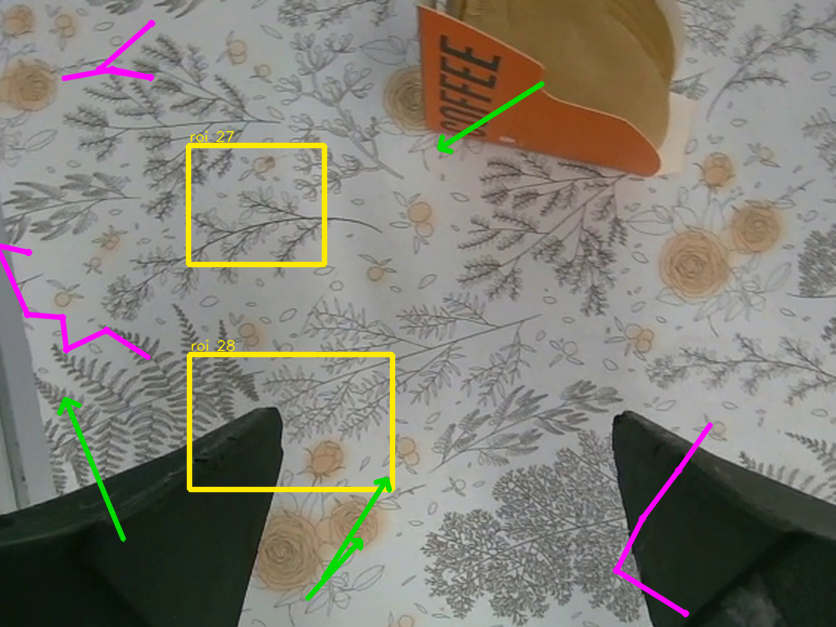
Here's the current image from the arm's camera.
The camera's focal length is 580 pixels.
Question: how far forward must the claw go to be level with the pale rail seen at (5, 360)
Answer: 0.121 metres

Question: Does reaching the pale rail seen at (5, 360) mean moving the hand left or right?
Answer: left

